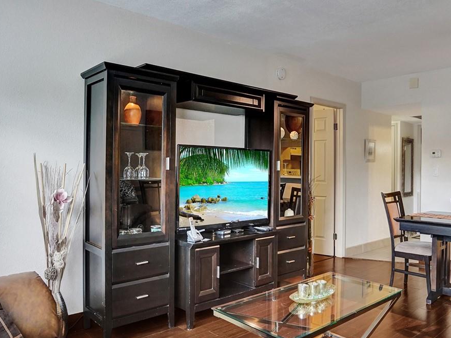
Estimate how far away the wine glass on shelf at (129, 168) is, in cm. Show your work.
Edges: (129, 152), (128, 180)
Actual size ≈ 22.1 cm
Apparent size = √((129 − 128)² + (180 − 152)²) = 28 px
Focal length ≈ 390 px
Distance = focal length × actual size / apparent size = 390 × 22.1 / 28 = 307.8 cm
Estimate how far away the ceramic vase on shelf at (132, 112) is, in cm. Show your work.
Edges: (132, 95), (132, 124)
Actual size ≈ 22.9 cm
Apparent size = 124 − 95 = 29 px
Distance = focal length × actual size / apparent size = 390 × 22.9 / 29 = 308.0 cm
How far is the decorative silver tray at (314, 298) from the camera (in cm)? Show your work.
Edges: (289, 299), (334, 292)
Actual size ≈ 27.8 cm
Apparent size = √((334 − 289)² + (299 − 292)²) = 46 px
Distance = focal length × actual size / apparent size = 390 × 27.8 / 46 = 235.7 cm
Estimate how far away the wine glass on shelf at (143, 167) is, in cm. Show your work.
Edges: (142, 152), (142, 179)
Actual size ≈ 22.0 cm
Apparent size = 179 − 152 = 27 px
Distance = focal length × actual size / apparent size = 390 × 22.0 / 27 = 317.8 cm
